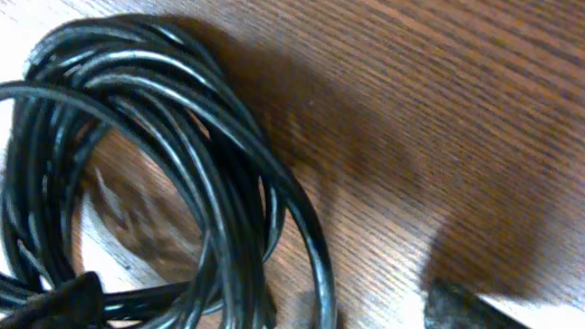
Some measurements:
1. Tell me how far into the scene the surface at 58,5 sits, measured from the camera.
Looks like 128 mm.
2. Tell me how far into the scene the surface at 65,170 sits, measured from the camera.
Looks like 132 mm.
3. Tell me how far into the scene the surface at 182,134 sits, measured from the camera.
Looks like 93 mm.
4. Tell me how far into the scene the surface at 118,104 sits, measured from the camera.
Looks like 107 mm.
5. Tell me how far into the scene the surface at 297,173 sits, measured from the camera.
Looks like 111 mm.
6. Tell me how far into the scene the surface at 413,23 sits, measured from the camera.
Looks like 91 mm.
